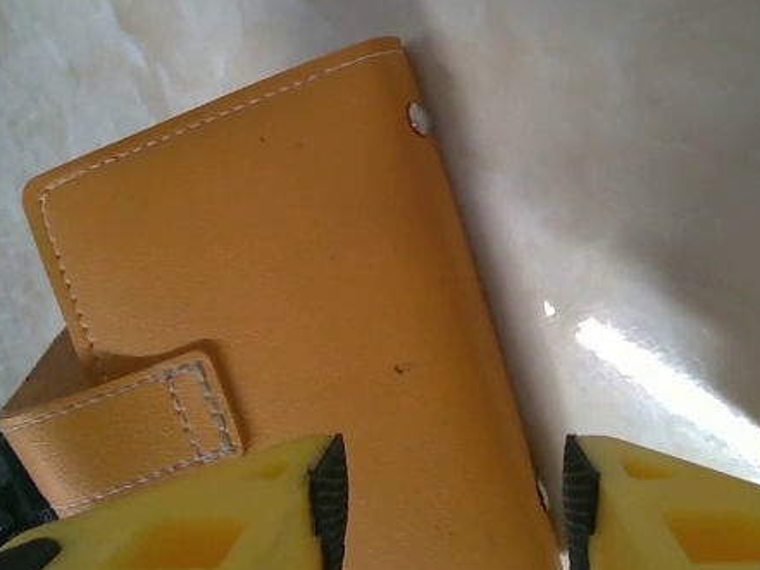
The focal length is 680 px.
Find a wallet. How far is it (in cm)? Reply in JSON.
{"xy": [262, 274], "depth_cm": 12.1}
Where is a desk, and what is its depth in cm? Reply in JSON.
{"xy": [728, 50], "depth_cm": 9.1}
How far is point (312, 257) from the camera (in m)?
0.120
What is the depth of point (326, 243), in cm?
12.0
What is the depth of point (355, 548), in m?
0.124
